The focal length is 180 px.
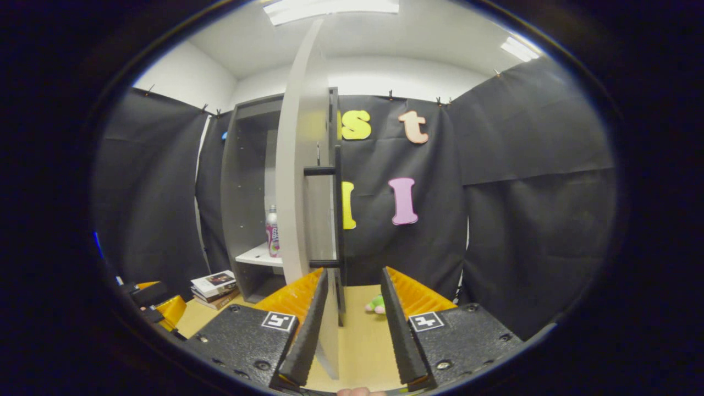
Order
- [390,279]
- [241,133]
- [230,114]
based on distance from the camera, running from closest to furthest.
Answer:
1. [390,279]
2. [241,133]
3. [230,114]

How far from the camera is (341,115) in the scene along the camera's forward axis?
1050 mm

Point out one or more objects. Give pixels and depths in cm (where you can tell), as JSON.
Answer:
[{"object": "bottle", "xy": [271, 231], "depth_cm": 47.7}, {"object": "small green toy", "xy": [375, 304], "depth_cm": 62.6}, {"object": "black handle bar", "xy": [336, 220]}]

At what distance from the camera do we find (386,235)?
103.0 cm

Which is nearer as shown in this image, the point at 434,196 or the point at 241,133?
the point at 241,133

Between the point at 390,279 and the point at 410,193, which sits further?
the point at 410,193

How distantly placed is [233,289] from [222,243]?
415 mm

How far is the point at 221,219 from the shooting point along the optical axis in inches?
36.15

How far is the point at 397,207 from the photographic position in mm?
1018

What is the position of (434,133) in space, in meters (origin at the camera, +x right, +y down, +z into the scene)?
(0.547, -0.519, 1.013)

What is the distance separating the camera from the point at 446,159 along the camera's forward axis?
1.00 meters

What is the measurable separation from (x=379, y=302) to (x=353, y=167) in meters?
0.84

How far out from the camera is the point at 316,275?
0.13 metres

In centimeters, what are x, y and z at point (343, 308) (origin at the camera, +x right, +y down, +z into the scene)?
(-3.3, 41.2, 50.3)

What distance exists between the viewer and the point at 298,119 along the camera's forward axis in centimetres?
12.4

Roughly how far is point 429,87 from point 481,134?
0.70m

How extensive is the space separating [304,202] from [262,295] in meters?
0.69

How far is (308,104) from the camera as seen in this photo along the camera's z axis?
156mm
